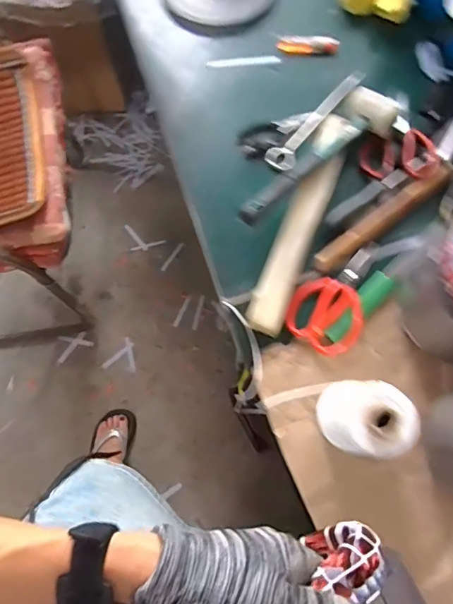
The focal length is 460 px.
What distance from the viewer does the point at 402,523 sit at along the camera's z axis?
54.3 cm

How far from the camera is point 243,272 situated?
64.2 centimetres

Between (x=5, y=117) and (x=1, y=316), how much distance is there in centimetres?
62.0

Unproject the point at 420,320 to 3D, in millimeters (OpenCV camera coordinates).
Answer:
(228, 22, 545)

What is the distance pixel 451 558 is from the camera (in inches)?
20.92

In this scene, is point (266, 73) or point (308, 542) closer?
point (308, 542)

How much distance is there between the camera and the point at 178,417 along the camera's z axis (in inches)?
50.09

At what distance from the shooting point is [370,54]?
0.753 m

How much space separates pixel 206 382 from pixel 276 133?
0.777 m

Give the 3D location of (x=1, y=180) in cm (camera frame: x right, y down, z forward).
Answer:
(-44.3, -23.9, 91.6)

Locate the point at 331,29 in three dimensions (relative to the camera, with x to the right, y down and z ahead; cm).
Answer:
(17.2, -44.7, 76.4)

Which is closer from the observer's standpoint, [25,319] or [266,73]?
[266,73]

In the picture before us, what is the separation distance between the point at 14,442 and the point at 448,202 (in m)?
1.203

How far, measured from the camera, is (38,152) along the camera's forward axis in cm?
92.3

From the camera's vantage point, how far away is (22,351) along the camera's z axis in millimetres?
1341

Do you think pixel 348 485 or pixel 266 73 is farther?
pixel 266 73

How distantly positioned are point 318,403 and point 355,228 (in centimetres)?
24.0

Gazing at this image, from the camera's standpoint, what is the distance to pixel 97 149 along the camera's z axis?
1.512 metres

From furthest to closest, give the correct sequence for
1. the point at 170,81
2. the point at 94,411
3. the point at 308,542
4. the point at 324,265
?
the point at 94,411
the point at 170,81
the point at 324,265
the point at 308,542

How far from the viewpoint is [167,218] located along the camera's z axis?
1.443 metres

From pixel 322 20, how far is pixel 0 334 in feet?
3.768

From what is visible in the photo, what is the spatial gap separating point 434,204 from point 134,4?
587 millimetres

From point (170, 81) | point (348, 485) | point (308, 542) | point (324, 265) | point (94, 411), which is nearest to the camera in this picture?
point (308, 542)
